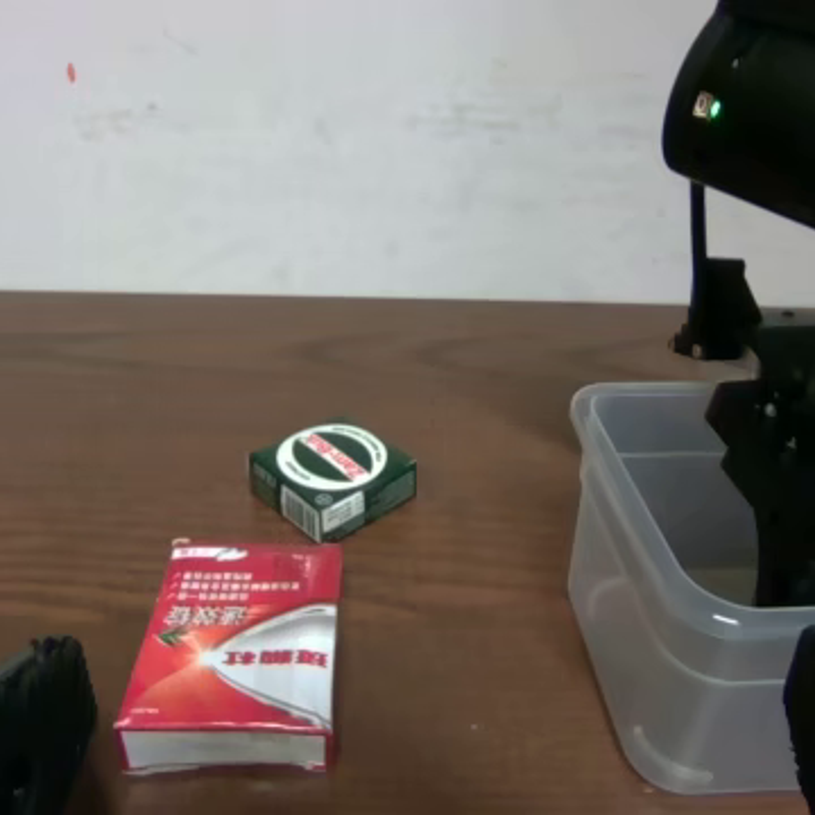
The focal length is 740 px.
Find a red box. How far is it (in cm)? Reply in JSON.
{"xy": [227, 698], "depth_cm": 24.8}
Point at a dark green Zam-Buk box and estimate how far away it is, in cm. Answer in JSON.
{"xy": [333, 476], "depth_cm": 36.3}
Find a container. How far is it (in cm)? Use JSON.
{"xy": [691, 653], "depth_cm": 22.8}
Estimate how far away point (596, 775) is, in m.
0.263
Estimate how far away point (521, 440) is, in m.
0.447
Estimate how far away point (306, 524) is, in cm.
35.8
